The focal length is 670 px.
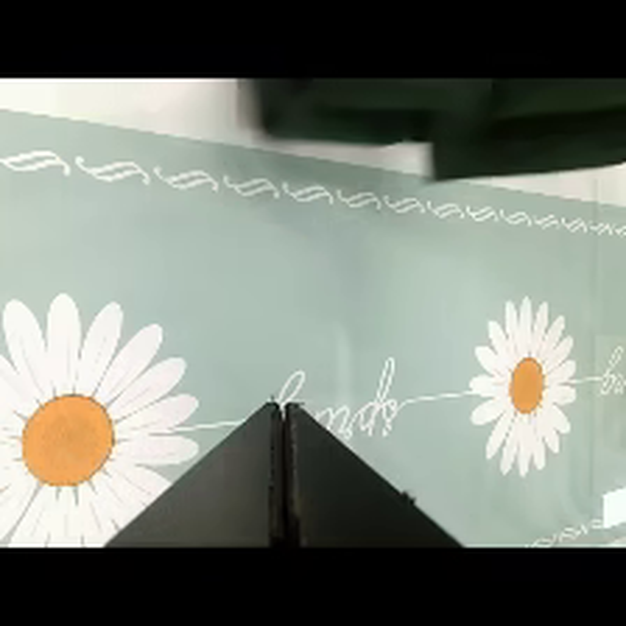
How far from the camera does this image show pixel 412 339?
393mm

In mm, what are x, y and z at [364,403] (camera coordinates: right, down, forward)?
(40, 44, 373)

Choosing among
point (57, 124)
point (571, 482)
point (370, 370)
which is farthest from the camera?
point (571, 482)

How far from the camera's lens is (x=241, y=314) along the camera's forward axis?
0.325 metres

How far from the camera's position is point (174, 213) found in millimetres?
303

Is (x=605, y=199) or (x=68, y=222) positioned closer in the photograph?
(x=68, y=222)

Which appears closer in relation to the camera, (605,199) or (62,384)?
(62,384)

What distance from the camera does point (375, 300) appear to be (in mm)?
376

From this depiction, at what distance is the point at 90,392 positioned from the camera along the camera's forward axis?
0.926 feet

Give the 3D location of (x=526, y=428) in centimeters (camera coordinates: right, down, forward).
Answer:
(16.1, 7.2, 46.0)

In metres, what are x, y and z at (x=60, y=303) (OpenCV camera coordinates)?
(-0.095, -0.008, 0.274)

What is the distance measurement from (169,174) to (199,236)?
0.101 feet

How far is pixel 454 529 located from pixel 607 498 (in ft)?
0.581

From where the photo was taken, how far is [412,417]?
395mm

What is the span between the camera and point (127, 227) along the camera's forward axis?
0.953 ft

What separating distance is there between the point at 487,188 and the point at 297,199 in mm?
152

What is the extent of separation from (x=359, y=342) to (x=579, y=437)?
9.09 inches

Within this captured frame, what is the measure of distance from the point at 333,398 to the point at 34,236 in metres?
0.172

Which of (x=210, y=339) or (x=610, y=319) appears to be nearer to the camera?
(x=210, y=339)

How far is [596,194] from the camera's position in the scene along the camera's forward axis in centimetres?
50.3

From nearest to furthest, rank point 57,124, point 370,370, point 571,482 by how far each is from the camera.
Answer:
1. point 57,124
2. point 370,370
3. point 571,482

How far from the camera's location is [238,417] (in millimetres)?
324

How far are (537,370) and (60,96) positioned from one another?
35.1 cm
